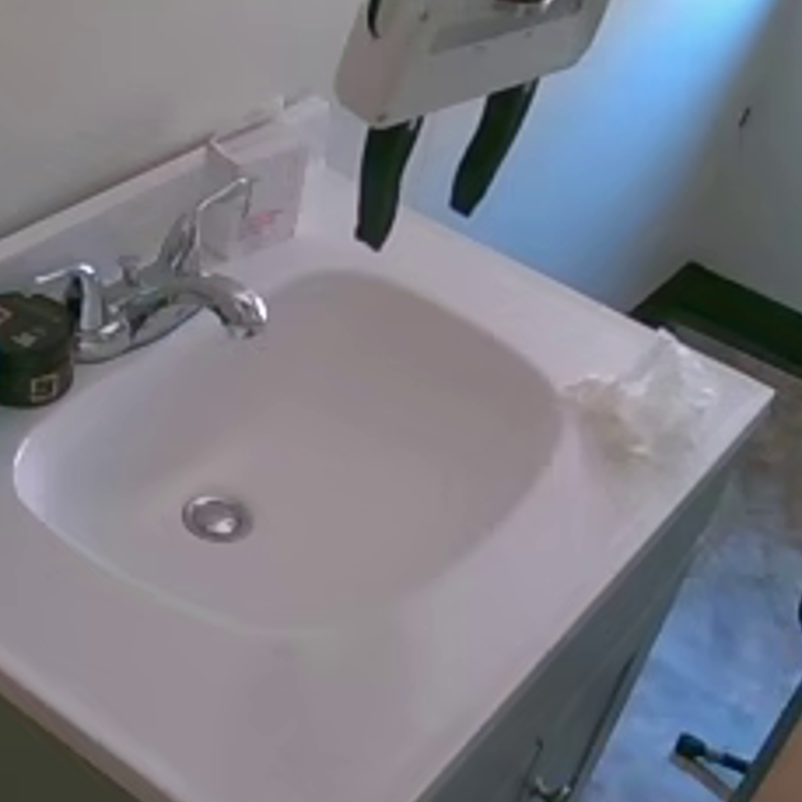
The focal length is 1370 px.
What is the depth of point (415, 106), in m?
0.750
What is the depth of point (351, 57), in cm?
72.6
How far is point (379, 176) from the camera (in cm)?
80.3
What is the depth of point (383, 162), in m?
0.794
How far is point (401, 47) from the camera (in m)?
0.708
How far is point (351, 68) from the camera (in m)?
0.728
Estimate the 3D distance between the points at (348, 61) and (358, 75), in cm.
1.0
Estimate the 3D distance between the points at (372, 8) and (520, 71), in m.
0.138
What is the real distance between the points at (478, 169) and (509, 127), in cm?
3.4
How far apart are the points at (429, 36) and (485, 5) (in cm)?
4.2
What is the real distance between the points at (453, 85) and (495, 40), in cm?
3.5
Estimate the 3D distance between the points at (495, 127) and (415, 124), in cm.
9.5
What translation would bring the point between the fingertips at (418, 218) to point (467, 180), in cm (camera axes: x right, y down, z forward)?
3.3, -2.7, 1.2
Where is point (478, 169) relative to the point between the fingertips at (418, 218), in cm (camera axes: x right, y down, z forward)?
3.8, -3.2, 0.3
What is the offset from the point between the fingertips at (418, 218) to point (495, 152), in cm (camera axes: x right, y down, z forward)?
4.7, -3.9, -1.1
